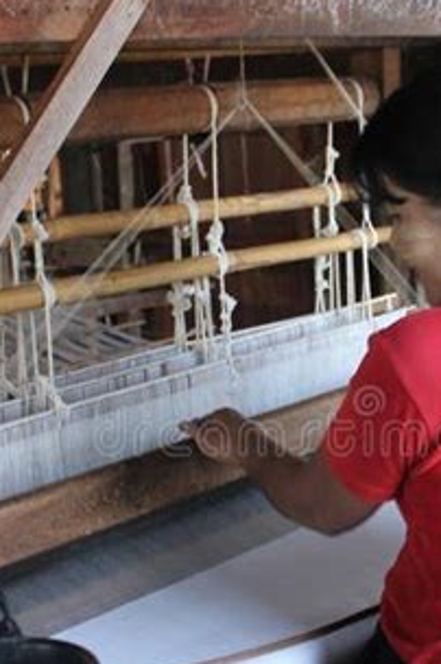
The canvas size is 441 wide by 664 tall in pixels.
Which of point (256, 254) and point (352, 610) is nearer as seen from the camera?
point (352, 610)

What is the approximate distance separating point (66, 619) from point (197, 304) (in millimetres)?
709

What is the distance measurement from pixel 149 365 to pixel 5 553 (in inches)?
21.3

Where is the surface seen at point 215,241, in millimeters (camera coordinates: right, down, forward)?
(-9, -156, 2324)

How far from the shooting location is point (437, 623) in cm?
169

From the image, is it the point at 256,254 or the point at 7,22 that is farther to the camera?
the point at 256,254

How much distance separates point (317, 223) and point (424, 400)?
3.94 feet

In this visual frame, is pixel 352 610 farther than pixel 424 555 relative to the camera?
Yes

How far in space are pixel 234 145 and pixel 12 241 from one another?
527 cm

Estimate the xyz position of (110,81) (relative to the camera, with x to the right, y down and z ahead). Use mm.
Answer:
(-249, -567, 3091)

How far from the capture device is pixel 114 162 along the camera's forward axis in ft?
22.9

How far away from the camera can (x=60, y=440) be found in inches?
79.8

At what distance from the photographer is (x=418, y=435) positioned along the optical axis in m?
1.55

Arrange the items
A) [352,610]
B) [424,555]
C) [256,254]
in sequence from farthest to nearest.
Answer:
[256,254] > [352,610] > [424,555]

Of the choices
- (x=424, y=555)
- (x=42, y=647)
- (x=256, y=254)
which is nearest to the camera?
(x=42, y=647)

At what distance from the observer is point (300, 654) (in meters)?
1.86

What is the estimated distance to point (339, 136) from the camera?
550 centimetres

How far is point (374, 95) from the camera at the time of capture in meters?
2.82

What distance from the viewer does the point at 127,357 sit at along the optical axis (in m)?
2.36

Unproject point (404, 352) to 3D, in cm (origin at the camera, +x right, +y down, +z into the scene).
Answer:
(21, 2, 154)

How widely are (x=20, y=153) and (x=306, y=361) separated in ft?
3.63

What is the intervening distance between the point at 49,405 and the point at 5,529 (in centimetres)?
27

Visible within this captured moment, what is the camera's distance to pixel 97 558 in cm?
210
